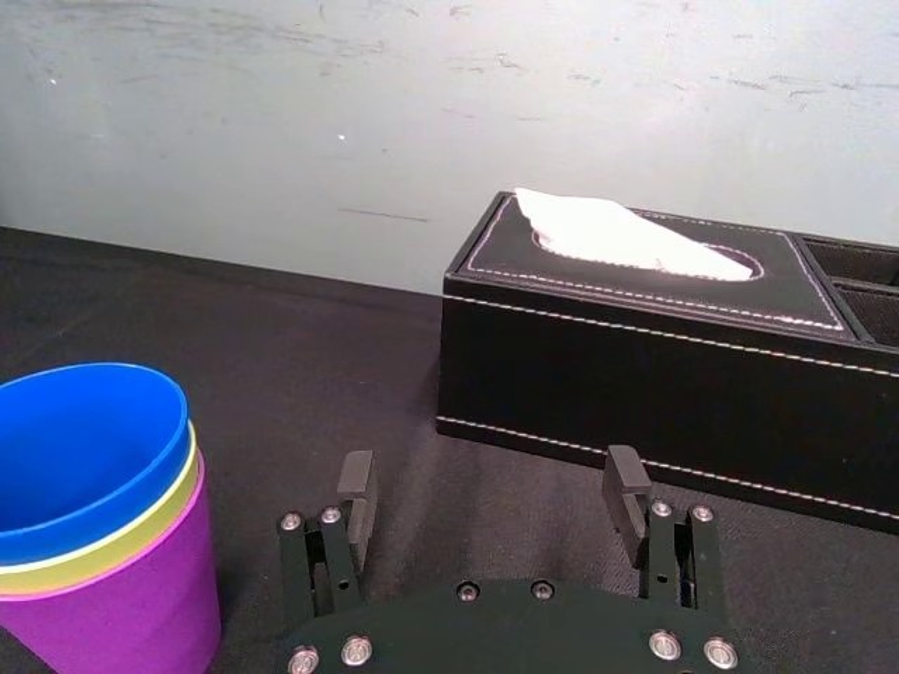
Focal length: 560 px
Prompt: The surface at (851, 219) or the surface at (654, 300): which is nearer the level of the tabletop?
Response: The surface at (851, 219)

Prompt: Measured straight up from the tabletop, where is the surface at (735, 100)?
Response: 0.120 metres

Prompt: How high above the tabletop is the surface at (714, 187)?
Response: 0.036 metres

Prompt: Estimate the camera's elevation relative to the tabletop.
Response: 0.207 metres

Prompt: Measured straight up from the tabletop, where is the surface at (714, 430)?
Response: 0.041 metres

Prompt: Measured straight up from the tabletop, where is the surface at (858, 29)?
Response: 0.183 metres

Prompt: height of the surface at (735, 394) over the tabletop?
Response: 0.062 metres

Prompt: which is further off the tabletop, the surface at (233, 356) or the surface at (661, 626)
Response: The surface at (661, 626)

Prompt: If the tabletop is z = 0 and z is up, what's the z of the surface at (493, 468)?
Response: 0.000 metres

